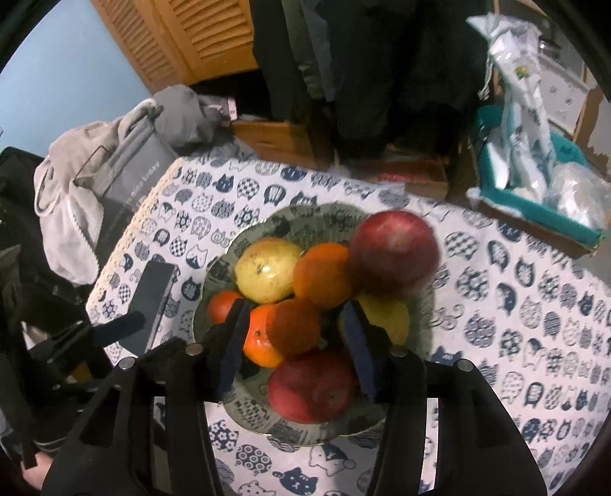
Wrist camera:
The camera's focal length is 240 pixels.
Prompt: How far back from the lens is the orange at (294, 326)?
Response: 176 mm

Prompt: How far back from the lens is the plate at (267, 412)?
Response: 212 mm

Prompt: How far back from the lens is the surface at (299, 179)?
Response: 326 mm

Prompt: How far back from the lens is the surface at (274, 137)?
Response: 740 mm

Prompt: How far back from the lens is the surface at (307, 380)?
Response: 160 mm

Prompt: How far back from the lens is the surface at (116, 343)?
Response: 286 mm

Prompt: The surface at (335, 202) — depth?
Response: 297 mm

